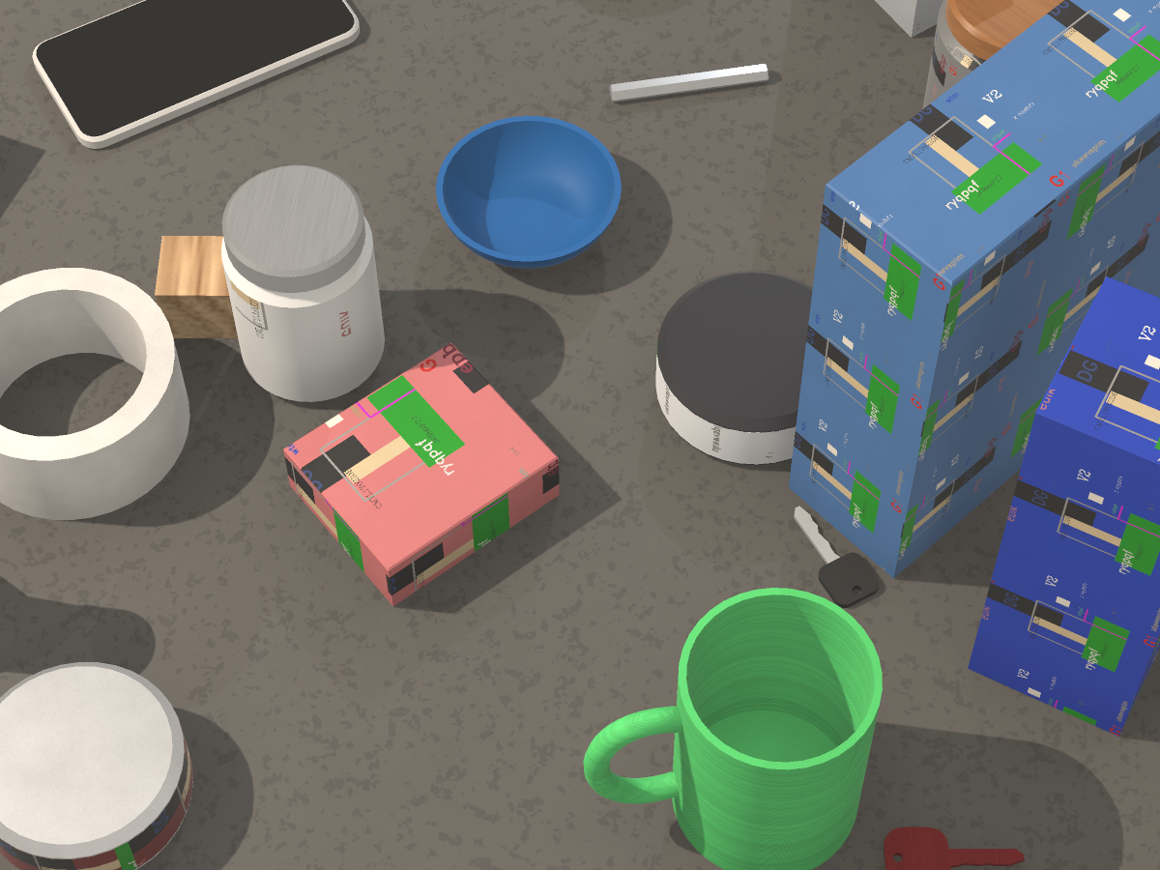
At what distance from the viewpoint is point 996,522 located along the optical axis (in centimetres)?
108.7

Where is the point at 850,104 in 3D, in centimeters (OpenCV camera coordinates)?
(13.0, -15.8, 121.4)

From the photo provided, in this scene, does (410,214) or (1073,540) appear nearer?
(1073,540)

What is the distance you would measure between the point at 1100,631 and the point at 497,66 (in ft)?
1.42

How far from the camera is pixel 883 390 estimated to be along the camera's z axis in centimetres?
98.0

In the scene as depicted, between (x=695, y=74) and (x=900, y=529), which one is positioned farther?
(x=695, y=74)

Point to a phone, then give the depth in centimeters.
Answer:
(180, 58), 122.1 centimeters

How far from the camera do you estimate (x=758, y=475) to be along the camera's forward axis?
1.10 meters

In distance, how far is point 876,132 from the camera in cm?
120.4

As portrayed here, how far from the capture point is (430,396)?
1086 mm

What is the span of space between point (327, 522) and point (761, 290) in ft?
0.71

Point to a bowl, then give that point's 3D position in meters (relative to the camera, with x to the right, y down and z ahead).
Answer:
(528, 190), at (-0.024, -0.114, 1.181)

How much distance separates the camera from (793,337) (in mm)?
1097

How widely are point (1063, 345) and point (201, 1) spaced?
1.544 ft

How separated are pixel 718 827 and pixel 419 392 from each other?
0.781 feet

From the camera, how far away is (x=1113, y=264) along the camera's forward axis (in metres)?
1.01

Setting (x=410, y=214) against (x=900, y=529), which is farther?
(x=410, y=214)

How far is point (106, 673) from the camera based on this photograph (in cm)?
101.0

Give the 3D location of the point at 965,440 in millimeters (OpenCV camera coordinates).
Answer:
(155, 2, 1020)
